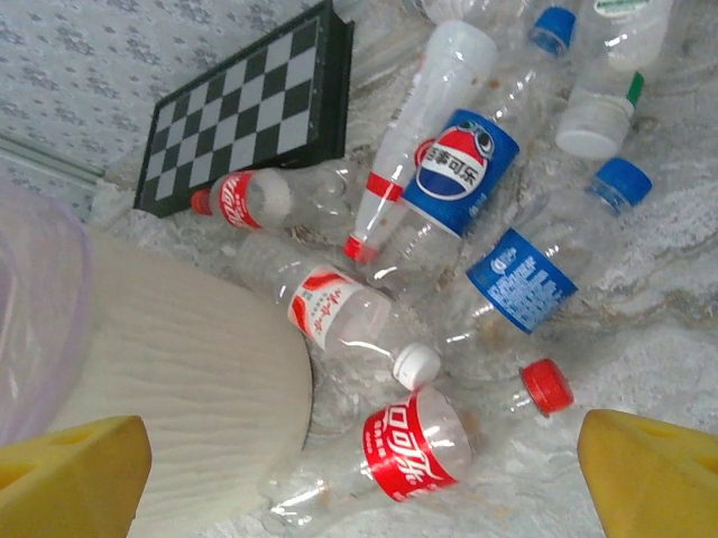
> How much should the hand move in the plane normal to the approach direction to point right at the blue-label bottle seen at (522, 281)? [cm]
right by 9.5cm, down by 4.4cm
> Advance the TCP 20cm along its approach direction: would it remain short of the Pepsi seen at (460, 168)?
yes
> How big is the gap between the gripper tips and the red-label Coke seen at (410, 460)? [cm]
approx. 19.4cm
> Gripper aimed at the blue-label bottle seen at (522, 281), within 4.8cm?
no
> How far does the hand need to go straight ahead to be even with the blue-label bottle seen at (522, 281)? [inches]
approx. 6.3in
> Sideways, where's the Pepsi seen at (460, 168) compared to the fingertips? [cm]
right by 6.9cm
